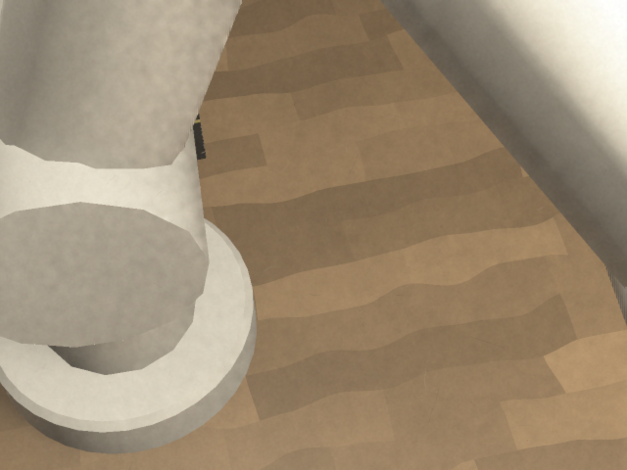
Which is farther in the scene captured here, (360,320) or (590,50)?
(360,320)

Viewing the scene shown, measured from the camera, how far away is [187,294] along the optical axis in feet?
1.567

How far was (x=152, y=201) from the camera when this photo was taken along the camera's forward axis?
430 mm

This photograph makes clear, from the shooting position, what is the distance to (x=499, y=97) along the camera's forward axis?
27.7 cm

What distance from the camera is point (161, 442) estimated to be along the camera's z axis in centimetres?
56.9

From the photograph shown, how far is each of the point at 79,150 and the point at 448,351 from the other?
0.263 meters

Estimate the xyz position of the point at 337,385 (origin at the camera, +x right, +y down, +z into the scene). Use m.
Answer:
(0.013, 0.080, 0.594)

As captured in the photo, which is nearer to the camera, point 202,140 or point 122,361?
point 122,361

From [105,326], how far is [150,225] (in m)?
0.077

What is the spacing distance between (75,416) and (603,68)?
36.9 cm

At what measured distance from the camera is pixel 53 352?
0.570 m

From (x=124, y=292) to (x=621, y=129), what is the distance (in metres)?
0.263

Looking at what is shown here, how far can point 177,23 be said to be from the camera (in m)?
0.373

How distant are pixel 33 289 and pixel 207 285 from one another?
14.6 centimetres

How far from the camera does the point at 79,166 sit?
423 millimetres

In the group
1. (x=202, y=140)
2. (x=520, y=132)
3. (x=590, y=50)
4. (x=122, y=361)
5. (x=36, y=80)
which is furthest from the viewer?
(x=202, y=140)

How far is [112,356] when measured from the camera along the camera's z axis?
0.548 metres

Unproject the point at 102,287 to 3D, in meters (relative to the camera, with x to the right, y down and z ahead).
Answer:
(-0.088, 0.022, 0.463)

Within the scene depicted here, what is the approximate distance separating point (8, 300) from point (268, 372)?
0.588ft

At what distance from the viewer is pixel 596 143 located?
0.264m

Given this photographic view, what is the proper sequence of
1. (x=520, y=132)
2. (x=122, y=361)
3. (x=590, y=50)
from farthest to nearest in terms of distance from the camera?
1. (x=122, y=361)
2. (x=520, y=132)
3. (x=590, y=50)

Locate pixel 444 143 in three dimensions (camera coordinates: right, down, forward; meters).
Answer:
(0.080, -0.056, 0.685)

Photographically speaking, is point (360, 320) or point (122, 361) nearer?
point (122, 361)
